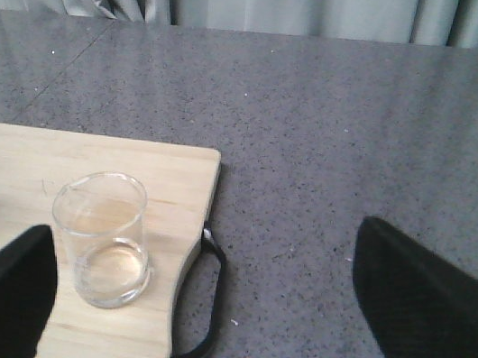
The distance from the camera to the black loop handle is 0.300 m.
